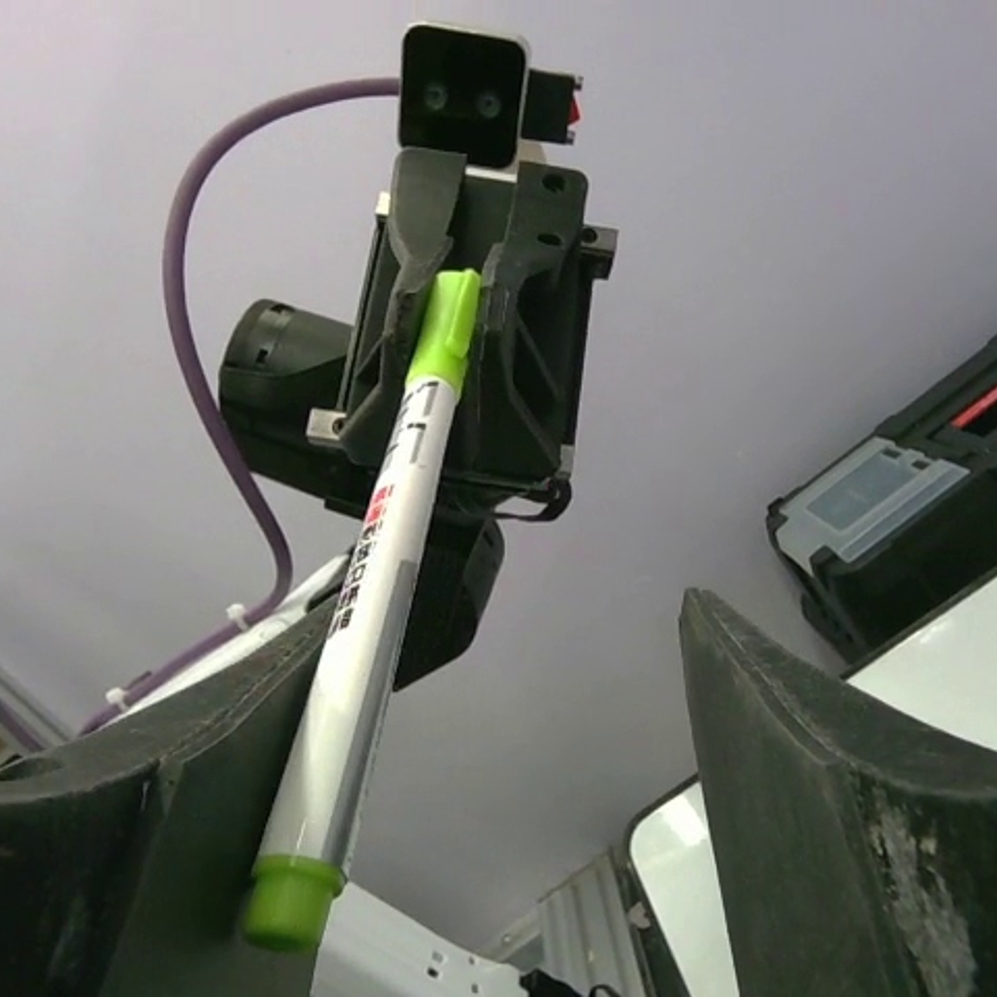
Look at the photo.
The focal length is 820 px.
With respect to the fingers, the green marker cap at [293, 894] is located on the left.
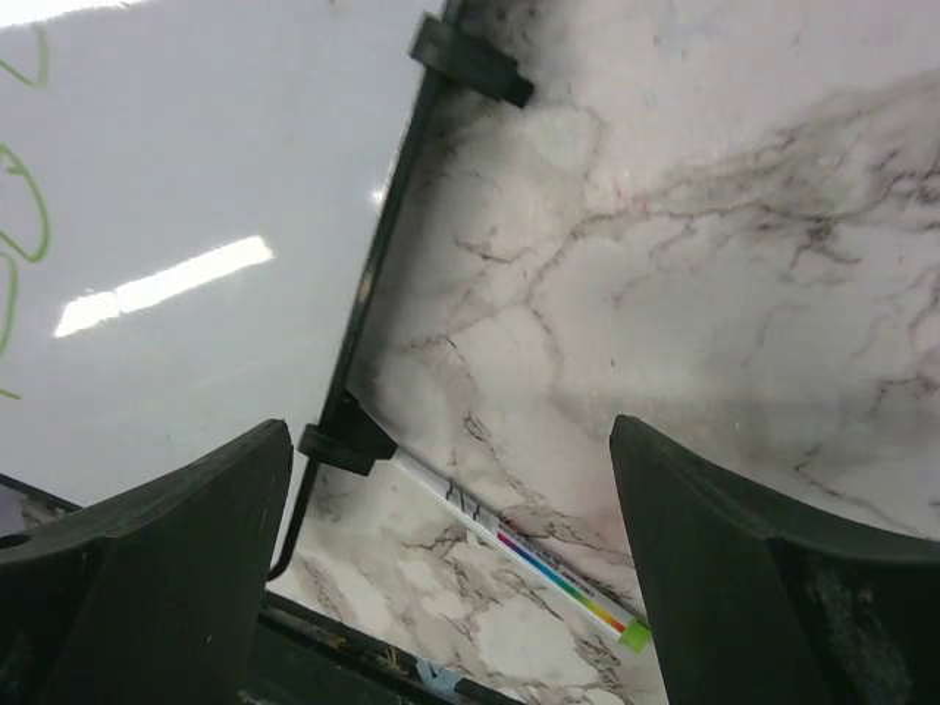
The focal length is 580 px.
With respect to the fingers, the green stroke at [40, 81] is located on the left.
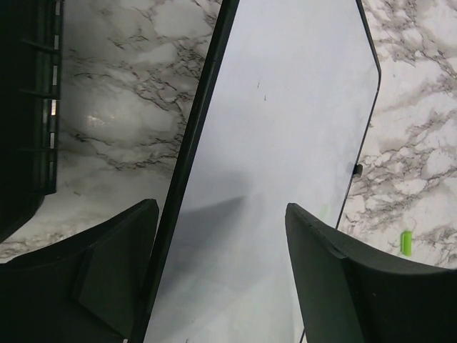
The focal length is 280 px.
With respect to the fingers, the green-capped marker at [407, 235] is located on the right.
